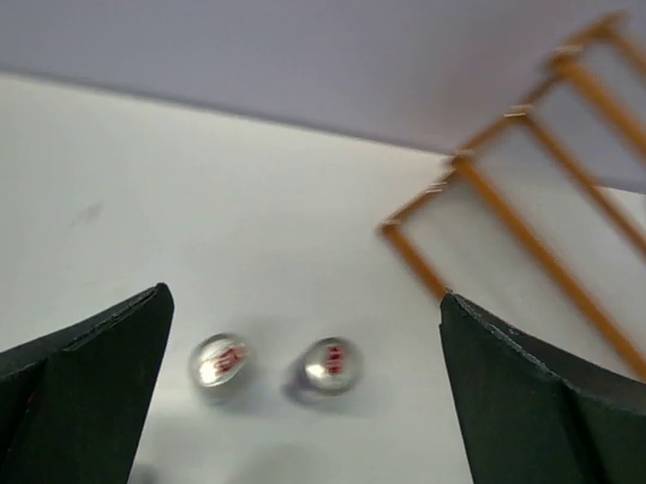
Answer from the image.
(1) What's the camera depth reading for the point at (255,375), in centimeters?
Solution: approximately 53.6 cm
(2) What's the camera depth reading for the point at (259,342), in centimeters?
Solution: approximately 55.2 cm
(3) What's the camera depth reading for the point at (393,329), in centimeters?
Solution: approximately 60.0 cm
